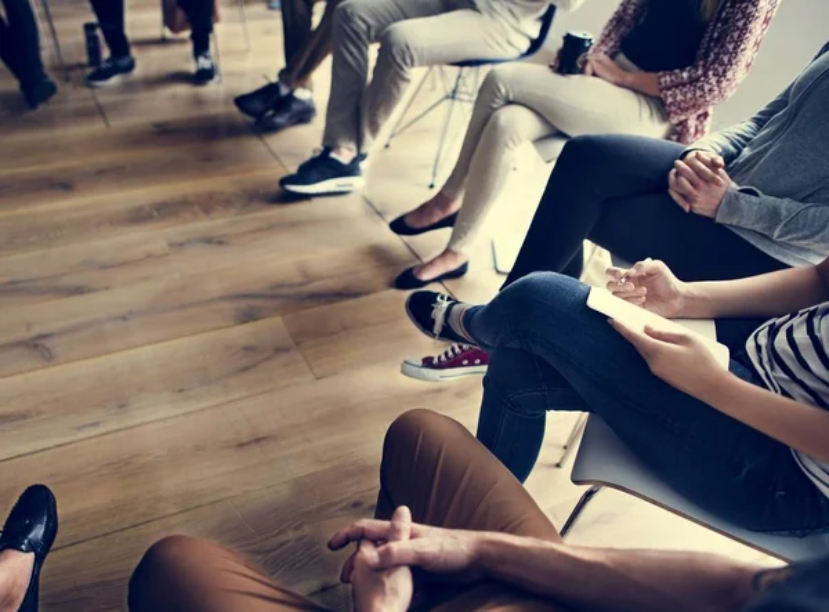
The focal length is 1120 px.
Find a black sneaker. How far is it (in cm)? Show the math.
Location: (325, 176)
Endpoints: (279, 183), (361, 170)
Size in the image = sqrt((361 - 279)**2 + (183 - 170)**2) = 83 px
True size ~ 25.6 cm
Depth = focal length * true size / size in the image = 1120 * 25.6 / 83 = 345.4 cm
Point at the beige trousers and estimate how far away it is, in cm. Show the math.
Location: (536, 119)
Endpoints: (442, 188), (636, 69)
Size in the image = sqrt((636 - 442)**2 + (188 - 69)**2) = 228 px
True size ~ 60.3 cm
Depth = focal length * true size / size in the image = 1120 * 60.3 / 228 = 296.2 cm
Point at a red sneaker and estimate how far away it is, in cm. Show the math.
Location: (448, 364)
Endpoints: (401, 370), (488, 358)
Size in the image = sqrt((488 - 401)**2 + (370 - 358)**2) = 88 px
True size ~ 22.6 cm
Depth = focal length * true size / size in the image = 1120 * 22.6 / 88 = 287.6 cm
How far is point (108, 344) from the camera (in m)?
2.913
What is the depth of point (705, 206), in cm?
250.6
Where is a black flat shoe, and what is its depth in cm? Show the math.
Location: (419, 283)
Endpoints: (394, 283), (469, 270)
Size in the image = sqrt((469 - 394)**2 + (283 - 270)**2) = 76 px
True size ~ 21.5 cm
Depth = focal length * true size / size in the image = 1120 * 21.5 / 76 = 316.8 cm
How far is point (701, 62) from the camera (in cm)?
278.1
